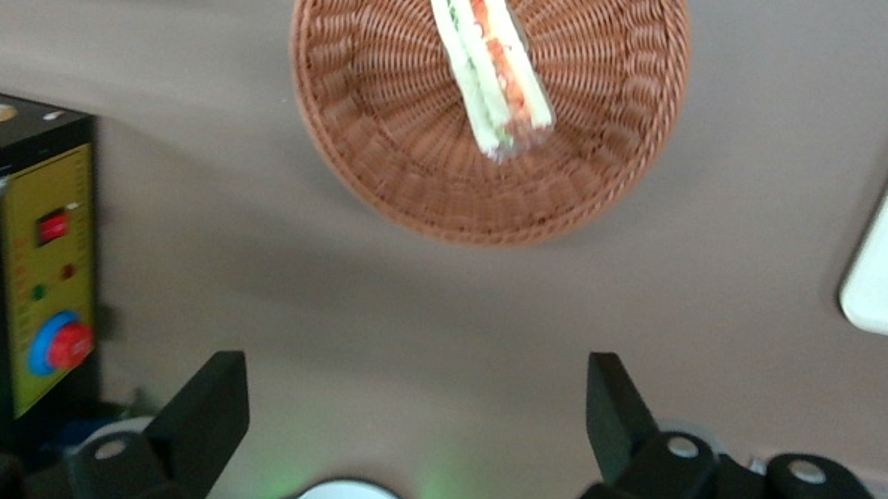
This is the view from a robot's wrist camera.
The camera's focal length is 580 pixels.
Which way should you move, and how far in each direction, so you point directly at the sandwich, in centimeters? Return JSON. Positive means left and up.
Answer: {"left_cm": -3.1, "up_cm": 9.2}
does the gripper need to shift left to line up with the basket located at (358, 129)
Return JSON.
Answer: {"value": true}
